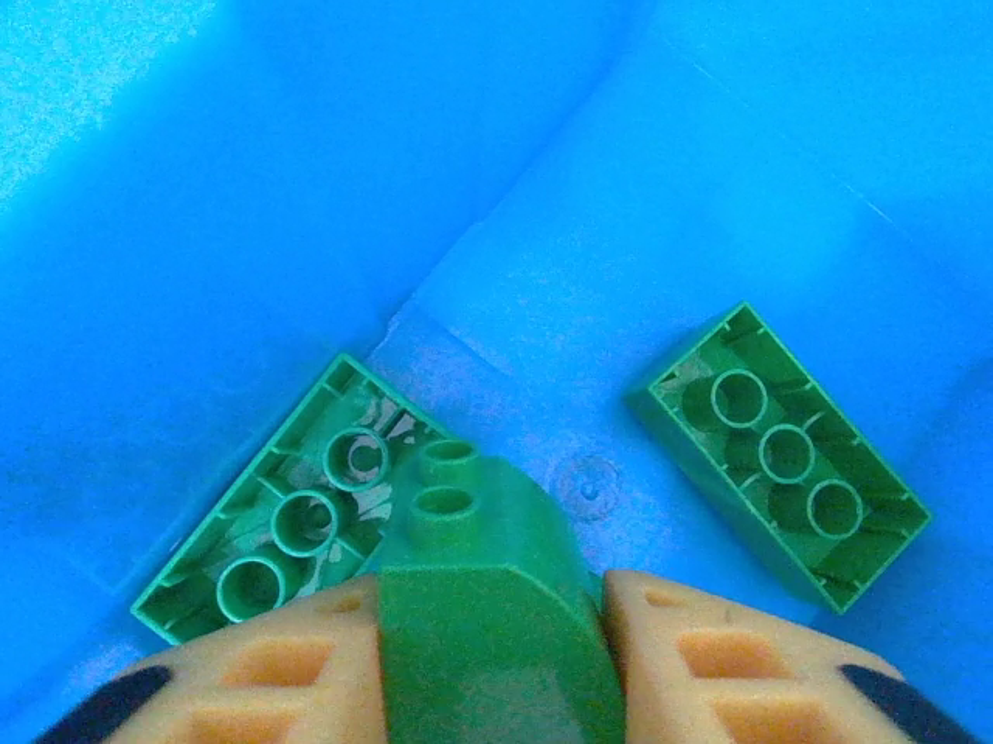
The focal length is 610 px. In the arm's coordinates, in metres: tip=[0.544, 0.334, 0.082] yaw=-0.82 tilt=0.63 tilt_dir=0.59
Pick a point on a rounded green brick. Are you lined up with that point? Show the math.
Rounded green brick: pixel (489, 622)
Spot straight below the gripper: (505, 601)
Error right in the image ~ -0.004 m
Error up in the image ~ 0.003 m
Image right, in the arm's axes = (cos(yaw), sin(yaw)) = (cos(-0.82), sin(-0.82)) = (0.682, -0.731)
Image up, in the arm's axes = (-sin(yaw), cos(yaw)) = (0.731, 0.682)
Move = error right * image right + error up * image up = -0.004 * (0.682, -0.731) + 0.003 * (0.731, 0.682) = (-0.001, 0.005) m
Goal = tip + move = (0.544, 0.334) + (-0.001, 0.005) = (0.543, 0.339) m
Length of the move = sqrt((-0.001)**2 + 0.005**2) = 0.005 m
Lined up (within 0.02 m)? 0.005 < 0.02, so yes
